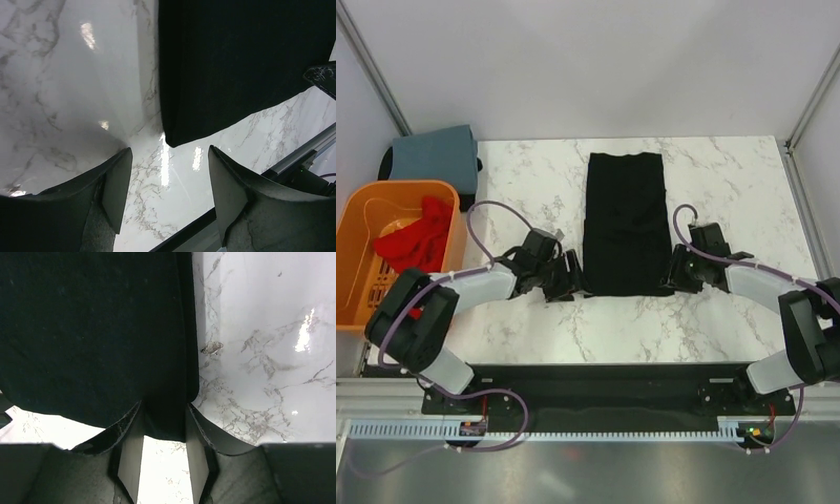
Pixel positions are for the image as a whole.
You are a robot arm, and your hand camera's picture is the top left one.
my fingertips and the black t-shirt seen at (x=236, y=58): how far apart? [mm] Leave out the unit.
89
